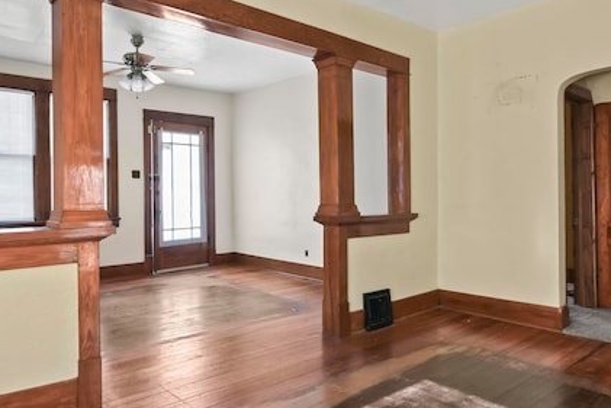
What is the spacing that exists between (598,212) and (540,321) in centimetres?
143

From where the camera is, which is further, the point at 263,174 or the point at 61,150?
the point at 263,174

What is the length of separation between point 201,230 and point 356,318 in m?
4.10

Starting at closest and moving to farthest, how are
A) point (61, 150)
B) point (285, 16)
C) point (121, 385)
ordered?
point (61, 150)
point (121, 385)
point (285, 16)

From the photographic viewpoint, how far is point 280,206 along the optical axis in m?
6.88

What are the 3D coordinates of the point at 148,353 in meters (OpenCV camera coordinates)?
(-1.18, 1.12, 3.39)

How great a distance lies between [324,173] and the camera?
3.91m

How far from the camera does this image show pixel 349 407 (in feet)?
8.39

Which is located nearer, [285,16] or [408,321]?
[285,16]

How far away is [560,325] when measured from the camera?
3973 millimetres

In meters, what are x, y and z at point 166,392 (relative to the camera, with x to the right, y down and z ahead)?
(-0.84, 1.13, 2.72)

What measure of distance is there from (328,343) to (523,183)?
2266 millimetres

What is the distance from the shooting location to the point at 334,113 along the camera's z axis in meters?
3.83

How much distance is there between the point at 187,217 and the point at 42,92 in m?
2.71

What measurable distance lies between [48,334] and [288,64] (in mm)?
4424

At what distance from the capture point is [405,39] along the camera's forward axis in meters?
4.41

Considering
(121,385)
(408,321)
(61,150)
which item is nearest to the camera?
(61,150)

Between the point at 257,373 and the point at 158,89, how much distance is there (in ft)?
16.5

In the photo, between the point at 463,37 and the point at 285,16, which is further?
the point at 463,37

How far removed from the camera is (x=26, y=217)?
555cm

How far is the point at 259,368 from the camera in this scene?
312 centimetres

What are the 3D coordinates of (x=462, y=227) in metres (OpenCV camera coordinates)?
(1.56, 0.23, 4.63)

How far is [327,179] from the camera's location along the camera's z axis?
3894 mm
